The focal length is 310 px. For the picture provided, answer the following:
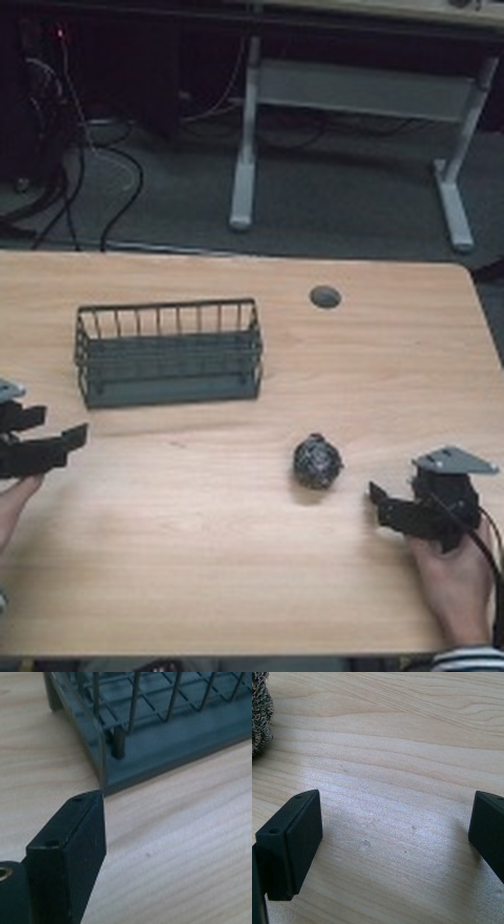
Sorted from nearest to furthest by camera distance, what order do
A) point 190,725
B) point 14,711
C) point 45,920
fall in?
point 45,920 < point 190,725 < point 14,711

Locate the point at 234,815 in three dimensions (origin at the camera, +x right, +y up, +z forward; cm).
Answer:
(7.7, -1.2, 21.6)

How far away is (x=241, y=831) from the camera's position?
21.0 cm

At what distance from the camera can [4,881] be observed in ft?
0.219

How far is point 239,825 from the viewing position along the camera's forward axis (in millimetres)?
212

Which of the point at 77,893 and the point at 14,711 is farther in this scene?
the point at 14,711

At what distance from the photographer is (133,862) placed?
0.193 meters

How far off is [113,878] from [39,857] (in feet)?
0.400

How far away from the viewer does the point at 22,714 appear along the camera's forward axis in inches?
9.95

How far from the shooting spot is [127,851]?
0.196 meters

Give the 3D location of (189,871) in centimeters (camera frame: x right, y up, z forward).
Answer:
(4.0, -4.6, 19.2)

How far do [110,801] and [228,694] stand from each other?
13.0 centimetres

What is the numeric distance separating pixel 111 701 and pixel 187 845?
11.3 centimetres

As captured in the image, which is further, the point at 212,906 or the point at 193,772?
the point at 193,772

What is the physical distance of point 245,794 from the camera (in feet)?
0.743

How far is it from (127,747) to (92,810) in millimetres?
133

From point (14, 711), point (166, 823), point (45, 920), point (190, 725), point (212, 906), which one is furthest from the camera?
point (14, 711)

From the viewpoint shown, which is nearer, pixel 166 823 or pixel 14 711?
pixel 166 823

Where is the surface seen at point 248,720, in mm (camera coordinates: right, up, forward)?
(101, 64, 246)

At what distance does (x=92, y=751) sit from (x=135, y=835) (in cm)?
6.2

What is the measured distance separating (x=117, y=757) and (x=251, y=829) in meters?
0.105

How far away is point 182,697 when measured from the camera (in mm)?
234

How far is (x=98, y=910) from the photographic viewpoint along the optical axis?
176 mm
